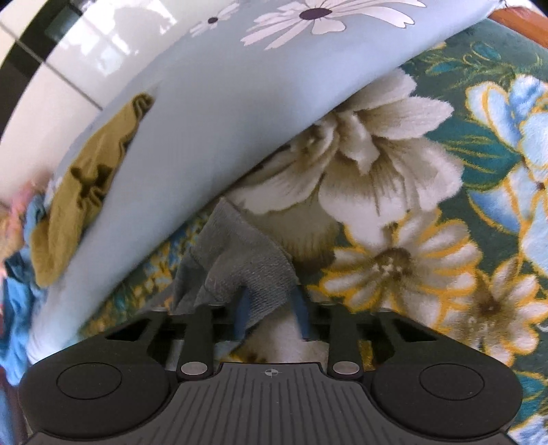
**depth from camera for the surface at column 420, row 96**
17.5 cm

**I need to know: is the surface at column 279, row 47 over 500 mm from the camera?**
no

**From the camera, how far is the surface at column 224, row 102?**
22.7 cm

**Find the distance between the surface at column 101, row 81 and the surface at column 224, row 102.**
141.5 cm

